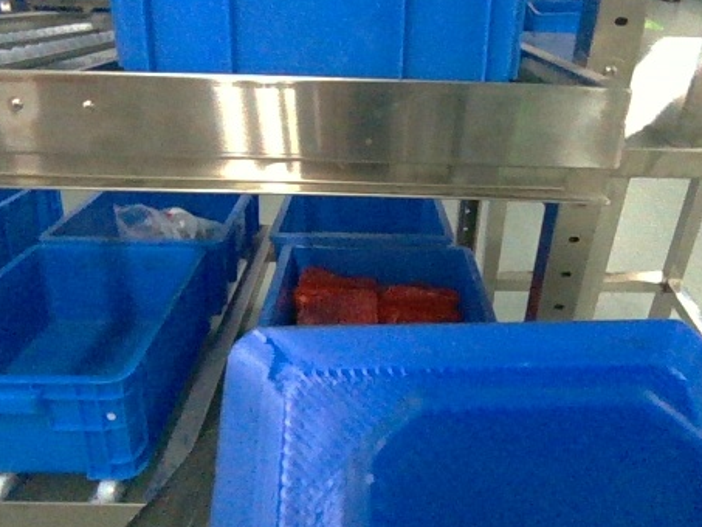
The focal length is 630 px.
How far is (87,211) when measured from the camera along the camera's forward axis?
134.6 cm

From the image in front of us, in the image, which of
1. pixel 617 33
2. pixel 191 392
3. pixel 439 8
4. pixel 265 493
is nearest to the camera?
pixel 265 493

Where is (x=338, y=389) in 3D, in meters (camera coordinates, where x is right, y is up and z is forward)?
(-0.001, -0.015, 0.073)

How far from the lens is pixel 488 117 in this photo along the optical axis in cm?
49.3

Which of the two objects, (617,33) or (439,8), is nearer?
(439,8)

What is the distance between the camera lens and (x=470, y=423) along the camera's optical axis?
2.72 inches

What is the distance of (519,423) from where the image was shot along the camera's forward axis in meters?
0.069

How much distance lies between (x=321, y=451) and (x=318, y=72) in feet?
1.545

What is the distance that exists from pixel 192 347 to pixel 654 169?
781 mm

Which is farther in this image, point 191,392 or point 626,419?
point 191,392

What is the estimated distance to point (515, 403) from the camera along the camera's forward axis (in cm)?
7.0

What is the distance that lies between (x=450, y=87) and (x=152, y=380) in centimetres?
62.5

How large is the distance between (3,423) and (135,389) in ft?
0.552

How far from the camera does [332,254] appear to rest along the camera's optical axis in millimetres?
1180

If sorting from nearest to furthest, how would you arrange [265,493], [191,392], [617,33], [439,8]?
[265,493], [439,8], [617,33], [191,392]

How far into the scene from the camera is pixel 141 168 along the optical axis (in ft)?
1.745

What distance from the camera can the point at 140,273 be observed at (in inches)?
46.64

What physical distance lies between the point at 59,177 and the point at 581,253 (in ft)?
1.827

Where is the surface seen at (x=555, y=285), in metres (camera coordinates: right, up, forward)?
(0.252, -0.028, 0.758)

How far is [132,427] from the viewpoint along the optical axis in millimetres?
848

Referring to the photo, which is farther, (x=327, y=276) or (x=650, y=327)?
(x=327, y=276)

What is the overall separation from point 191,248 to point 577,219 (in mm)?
720

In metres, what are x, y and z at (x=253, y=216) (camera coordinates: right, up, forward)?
(-0.231, 0.114, 1.501)
